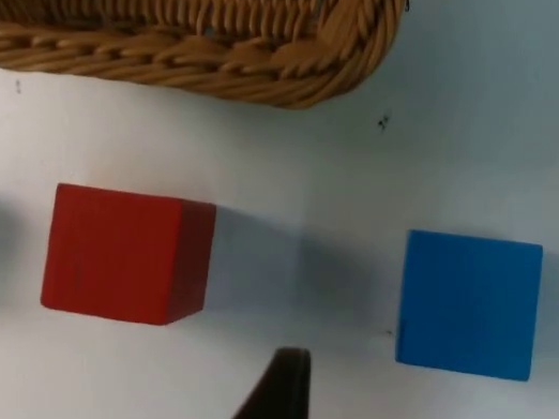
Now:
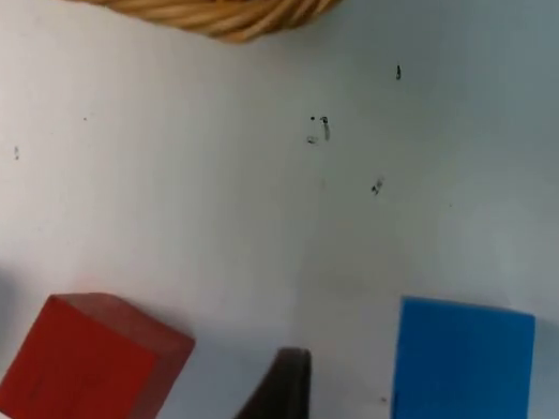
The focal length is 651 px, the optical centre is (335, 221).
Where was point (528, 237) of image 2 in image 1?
[536, 168]
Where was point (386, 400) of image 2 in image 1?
[391, 331]
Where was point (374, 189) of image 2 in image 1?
[380, 119]
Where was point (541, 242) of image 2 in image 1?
[549, 173]
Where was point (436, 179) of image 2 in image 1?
[443, 109]
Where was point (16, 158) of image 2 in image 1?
[18, 91]
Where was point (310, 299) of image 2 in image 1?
[315, 231]
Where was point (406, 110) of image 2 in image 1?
[413, 37]
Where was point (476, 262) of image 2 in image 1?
[482, 193]
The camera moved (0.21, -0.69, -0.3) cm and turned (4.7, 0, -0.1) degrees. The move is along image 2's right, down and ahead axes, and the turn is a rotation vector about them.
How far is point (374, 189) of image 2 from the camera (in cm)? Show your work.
Same point in image 1: (380, 119)
Lens distortion: small
With the camera's turn undone = (380, 119) rotated by (-4.7, 0, 0.1) degrees = (380, 173)
Parallax in y = 173 - 189 = -16 px
Pixels from centre = 173 - 221 = -48 px
Depth = (focal length * move down - pixels from centre * move ahead) / parallax = (651 * (-0.69) - (-48) * (-0.3)) / (-16) = (-449.19 - 14.4) / (-16) = -463.59 / (-16) = 29.0 cm
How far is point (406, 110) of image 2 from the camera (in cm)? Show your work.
Same point in image 1: (413, 37)
Lens distortion: small
With the camera's turn undone = (413, 37) rotated by (-4.7, 0, 0.1) degrees = (412, 94)
Parallax in y = 94 - 110 = -16 px
Pixels from centre = 94 - 221 = -127 px
Depth = (focal length * move down - pixels from centre * move ahead) / parallax = (651 * (-0.69) - (-127) * (-0.3)) / (-16) = (-449.19 - 38.1) / (-16) = -487.29 / (-16) = 30.5 cm
